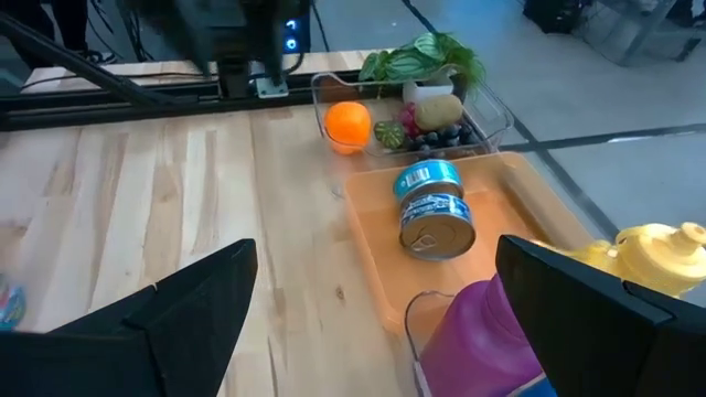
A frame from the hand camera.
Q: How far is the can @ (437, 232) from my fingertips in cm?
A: The gap is 31.2 centimetres.
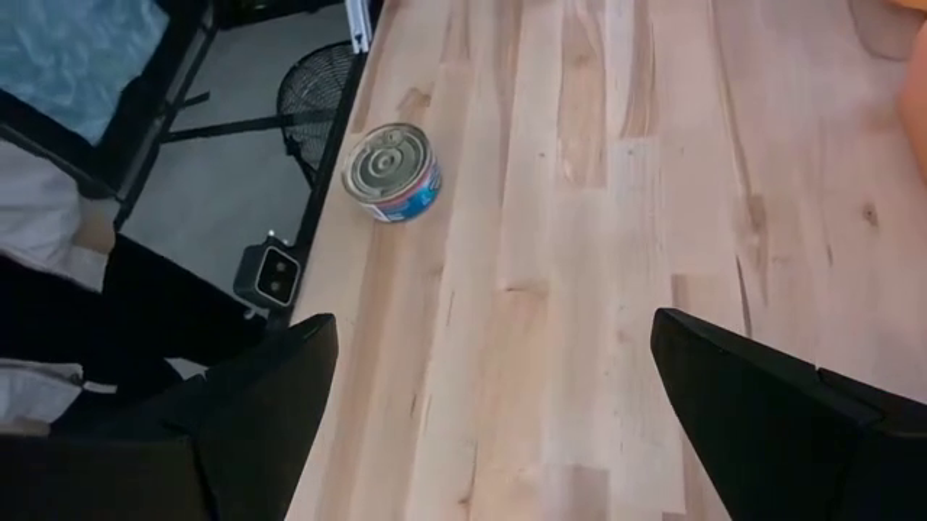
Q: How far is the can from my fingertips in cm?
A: The gap is 32.4 centimetres.
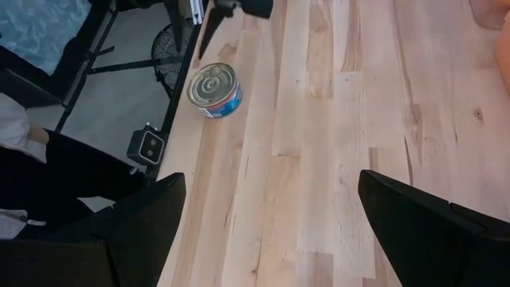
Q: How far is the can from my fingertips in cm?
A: The gap is 32.3 centimetres.
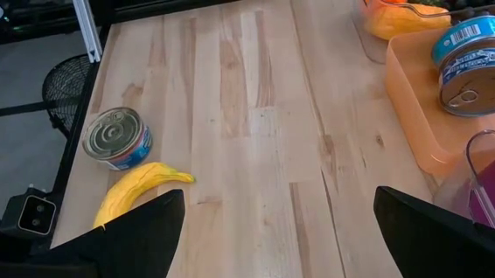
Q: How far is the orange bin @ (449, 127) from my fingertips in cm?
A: The gap is 36.3 centimetres.
